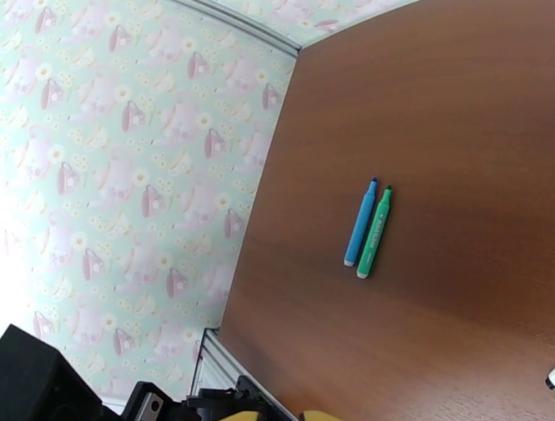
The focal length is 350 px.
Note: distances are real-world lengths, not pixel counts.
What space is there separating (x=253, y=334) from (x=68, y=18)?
78.2 cm

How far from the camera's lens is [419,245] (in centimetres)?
37.9

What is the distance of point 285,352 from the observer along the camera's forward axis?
528 mm

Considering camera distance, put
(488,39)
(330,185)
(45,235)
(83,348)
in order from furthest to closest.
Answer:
1. (83,348)
2. (45,235)
3. (330,185)
4. (488,39)

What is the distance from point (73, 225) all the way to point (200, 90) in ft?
1.31

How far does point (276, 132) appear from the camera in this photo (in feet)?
2.49

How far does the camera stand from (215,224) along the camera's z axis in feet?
2.58

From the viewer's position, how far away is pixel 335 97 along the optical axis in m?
0.60

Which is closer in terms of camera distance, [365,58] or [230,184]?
[365,58]

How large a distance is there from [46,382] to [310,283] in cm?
46.3

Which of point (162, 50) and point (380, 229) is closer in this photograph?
point (380, 229)

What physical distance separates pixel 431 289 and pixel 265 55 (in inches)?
27.10

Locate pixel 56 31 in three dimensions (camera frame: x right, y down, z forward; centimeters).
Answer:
(-47.9, -40.4, 55.9)

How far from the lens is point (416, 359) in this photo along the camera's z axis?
334 mm

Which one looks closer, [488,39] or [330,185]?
[488,39]

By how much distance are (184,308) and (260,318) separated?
23.7cm

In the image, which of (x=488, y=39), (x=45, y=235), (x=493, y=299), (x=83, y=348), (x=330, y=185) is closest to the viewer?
(x=493, y=299)

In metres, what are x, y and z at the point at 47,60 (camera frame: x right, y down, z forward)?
(-0.487, -0.332, 0.561)

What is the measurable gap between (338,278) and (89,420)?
408mm

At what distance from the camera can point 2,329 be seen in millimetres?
541

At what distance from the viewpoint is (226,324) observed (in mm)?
718

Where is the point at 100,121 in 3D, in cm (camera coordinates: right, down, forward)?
(-36.6, -19.2, 64.3)

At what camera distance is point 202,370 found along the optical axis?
75.7cm
